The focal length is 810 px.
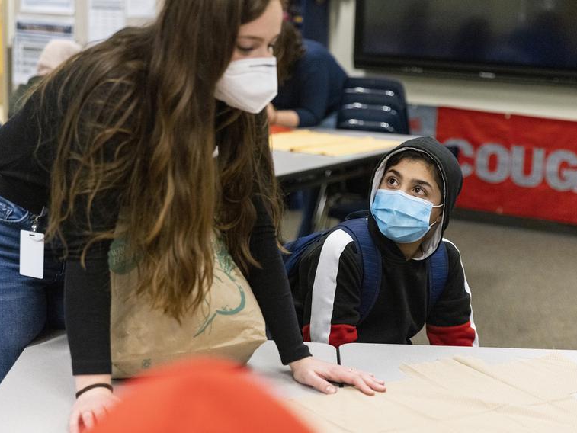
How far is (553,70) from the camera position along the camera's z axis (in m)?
5.46

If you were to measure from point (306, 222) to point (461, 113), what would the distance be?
6.00ft

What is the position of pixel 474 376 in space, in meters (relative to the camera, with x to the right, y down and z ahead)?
(0.35, 0.30, 1.51)

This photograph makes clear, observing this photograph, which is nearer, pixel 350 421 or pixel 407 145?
pixel 350 421

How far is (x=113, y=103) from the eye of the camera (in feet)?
3.71

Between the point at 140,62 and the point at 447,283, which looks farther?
the point at 447,283

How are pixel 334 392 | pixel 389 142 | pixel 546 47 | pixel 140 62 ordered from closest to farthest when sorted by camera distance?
1. pixel 140 62
2. pixel 334 392
3. pixel 389 142
4. pixel 546 47

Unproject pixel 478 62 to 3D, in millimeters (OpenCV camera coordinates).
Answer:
(1342, -1092, 5728)

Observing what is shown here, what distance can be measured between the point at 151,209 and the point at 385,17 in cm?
511

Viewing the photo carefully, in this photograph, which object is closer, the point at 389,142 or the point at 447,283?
the point at 447,283

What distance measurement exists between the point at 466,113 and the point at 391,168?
3906 millimetres

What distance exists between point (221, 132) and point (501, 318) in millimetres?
2900

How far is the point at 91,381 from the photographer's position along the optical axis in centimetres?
122

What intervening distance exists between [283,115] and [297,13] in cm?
217

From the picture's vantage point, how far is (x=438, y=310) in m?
2.05

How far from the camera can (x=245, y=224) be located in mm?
1389

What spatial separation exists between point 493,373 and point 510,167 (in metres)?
4.46

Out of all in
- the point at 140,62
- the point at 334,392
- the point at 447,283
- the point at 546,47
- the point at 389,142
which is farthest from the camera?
the point at 546,47

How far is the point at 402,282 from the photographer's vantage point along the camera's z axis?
201cm

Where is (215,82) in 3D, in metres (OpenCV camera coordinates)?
(-0.10, -0.19, 1.15)

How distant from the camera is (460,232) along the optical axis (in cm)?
564

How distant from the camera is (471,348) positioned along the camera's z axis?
1.68 meters

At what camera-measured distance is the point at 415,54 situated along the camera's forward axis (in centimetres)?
594
